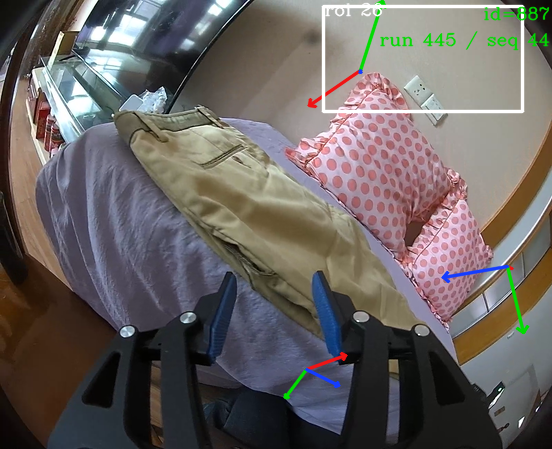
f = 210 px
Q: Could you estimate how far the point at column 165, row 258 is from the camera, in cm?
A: 15.1 cm
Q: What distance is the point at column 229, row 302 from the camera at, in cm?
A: 9.5 cm
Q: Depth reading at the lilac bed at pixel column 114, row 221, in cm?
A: 14.2 cm
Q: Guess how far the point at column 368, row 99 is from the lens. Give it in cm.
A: 53.0 cm
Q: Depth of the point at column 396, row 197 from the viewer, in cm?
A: 54.6 cm
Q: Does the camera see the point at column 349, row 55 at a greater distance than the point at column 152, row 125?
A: yes
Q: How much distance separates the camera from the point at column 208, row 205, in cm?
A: 13.6 cm
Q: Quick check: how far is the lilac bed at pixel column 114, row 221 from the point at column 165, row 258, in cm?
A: 5.9 cm
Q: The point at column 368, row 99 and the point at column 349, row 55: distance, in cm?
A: 19.0 cm
